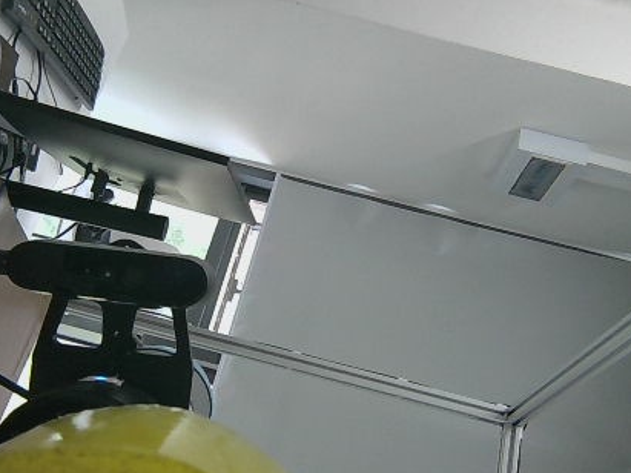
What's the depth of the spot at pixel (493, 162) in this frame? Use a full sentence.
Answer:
The spot at pixel (493, 162) lies at roughly 107.2 inches from the camera.
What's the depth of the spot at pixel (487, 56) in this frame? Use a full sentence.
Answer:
The spot at pixel (487, 56) lies at roughly 90.3 inches from the camera.
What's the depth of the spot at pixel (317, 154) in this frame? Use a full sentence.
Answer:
The spot at pixel (317, 154) lies at roughly 116.5 inches from the camera.
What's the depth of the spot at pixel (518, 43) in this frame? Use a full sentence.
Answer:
The spot at pixel (518, 43) lies at roughly 89.9 inches from the camera.
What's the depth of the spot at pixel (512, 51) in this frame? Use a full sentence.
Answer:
The spot at pixel (512, 51) lies at roughly 89.5 inches from the camera.
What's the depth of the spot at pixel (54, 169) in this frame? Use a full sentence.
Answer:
The spot at pixel (54, 169) lies at roughly 56.7 inches from the camera.
